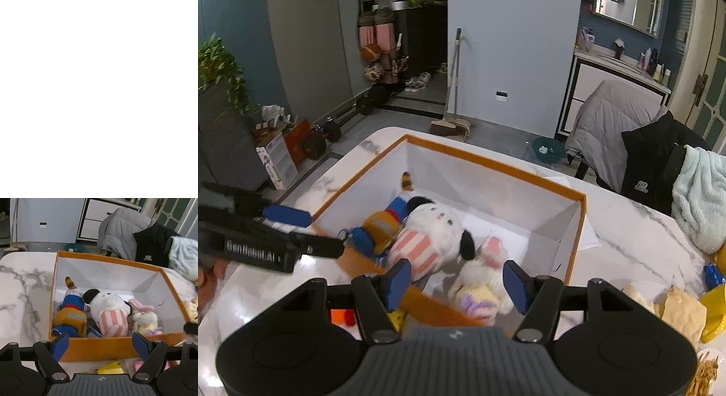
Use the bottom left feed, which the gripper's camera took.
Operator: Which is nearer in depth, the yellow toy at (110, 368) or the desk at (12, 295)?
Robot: yellow toy
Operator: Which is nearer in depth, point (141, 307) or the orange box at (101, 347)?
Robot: orange box at (101, 347)
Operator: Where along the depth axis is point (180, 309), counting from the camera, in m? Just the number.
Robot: 0.28
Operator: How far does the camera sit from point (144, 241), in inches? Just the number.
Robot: 30
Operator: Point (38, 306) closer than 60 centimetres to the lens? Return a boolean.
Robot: true
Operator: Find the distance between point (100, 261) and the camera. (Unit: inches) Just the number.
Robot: 12
